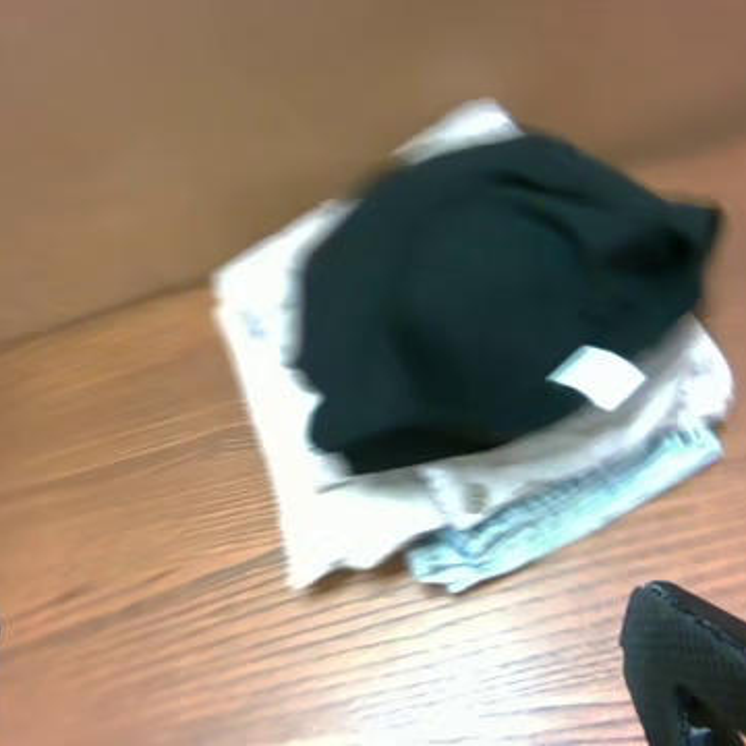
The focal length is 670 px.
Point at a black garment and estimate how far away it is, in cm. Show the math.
Position in the image: (508, 257)
Opposite edges: (303, 335), (709, 250)
Apparent span = √((709 - 303)² + (335 - 250)²) = 415 px
Physical span ≈ 21.9 cm
Distance = focal length × physical span / apparent span = 670 × 21.9 / 415 = 35.4 cm
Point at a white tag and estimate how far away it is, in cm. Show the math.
Position in the image: (595, 371)
Opposite edges: (566, 358), (630, 393)
Apparent span = √((630 - 566)² + (393 - 358)²) = 73 px
Physical span ≈ 3.4 cm
Distance = focal length × physical span / apparent span = 670 × 3.4 / 73 = 31.2 cm
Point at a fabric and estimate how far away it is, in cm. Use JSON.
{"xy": [351, 517], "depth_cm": 40.7}
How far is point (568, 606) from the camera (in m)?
0.395
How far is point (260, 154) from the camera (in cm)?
49.7
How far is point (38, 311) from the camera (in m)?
0.613
